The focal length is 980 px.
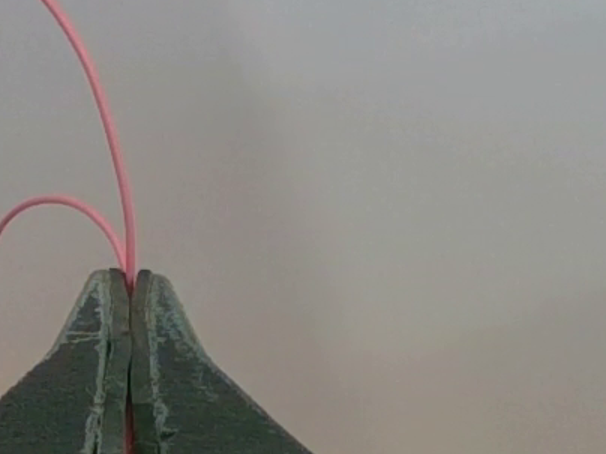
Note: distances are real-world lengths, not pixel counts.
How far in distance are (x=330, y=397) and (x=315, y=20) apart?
0.343m

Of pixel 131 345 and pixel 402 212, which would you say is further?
pixel 402 212

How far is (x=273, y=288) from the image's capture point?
80.1cm

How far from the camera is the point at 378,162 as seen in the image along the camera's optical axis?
73.6cm

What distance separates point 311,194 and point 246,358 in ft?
0.570

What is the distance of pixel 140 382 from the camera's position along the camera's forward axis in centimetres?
9.9

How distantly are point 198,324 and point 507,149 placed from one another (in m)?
0.288

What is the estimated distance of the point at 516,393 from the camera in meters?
0.848

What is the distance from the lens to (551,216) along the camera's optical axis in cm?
75.5

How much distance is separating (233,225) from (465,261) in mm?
180

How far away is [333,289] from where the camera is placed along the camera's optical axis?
0.799 metres

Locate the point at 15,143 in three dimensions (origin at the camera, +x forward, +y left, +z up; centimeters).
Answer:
(73.8, 22.6, 6.6)

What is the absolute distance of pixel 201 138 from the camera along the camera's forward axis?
729 mm

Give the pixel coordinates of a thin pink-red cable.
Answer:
[99, 92]

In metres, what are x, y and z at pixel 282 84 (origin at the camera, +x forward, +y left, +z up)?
(0.704, 0.017, 0.103)

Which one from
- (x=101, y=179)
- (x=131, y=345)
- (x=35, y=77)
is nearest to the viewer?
(x=131, y=345)

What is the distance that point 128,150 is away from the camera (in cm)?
73.7

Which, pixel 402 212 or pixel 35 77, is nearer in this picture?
pixel 35 77
